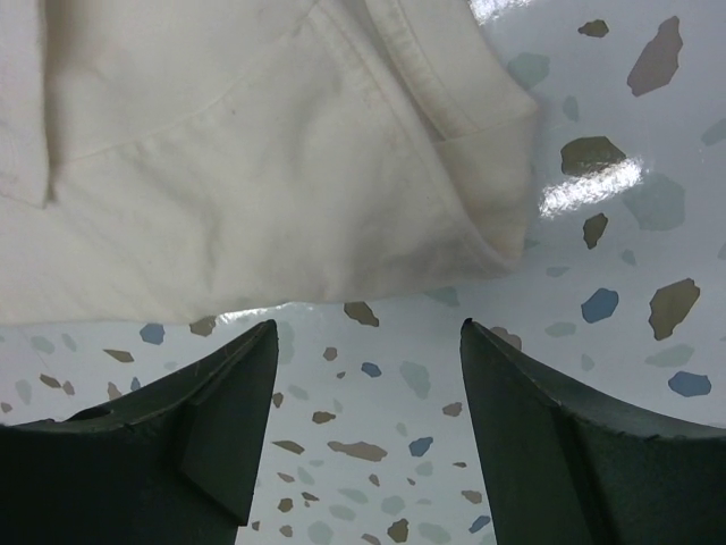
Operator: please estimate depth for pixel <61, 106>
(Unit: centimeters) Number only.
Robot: 18.7
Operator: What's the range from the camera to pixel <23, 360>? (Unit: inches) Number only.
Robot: 10.3
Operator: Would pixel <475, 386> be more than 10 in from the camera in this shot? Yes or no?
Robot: no
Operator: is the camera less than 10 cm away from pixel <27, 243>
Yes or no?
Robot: no
